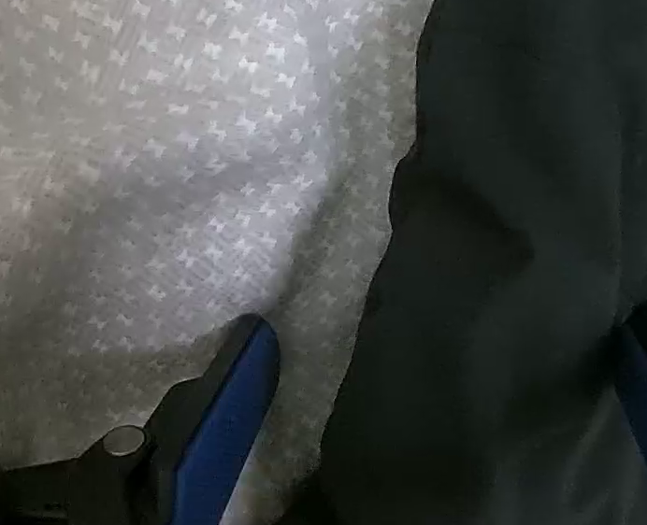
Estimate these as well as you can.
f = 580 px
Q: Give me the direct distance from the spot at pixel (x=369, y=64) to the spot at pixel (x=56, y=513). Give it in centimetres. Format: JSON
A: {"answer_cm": 10.5}
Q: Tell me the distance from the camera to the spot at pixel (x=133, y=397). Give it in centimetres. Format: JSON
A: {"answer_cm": 12.9}
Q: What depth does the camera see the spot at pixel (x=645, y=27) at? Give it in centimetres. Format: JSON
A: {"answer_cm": 11.2}
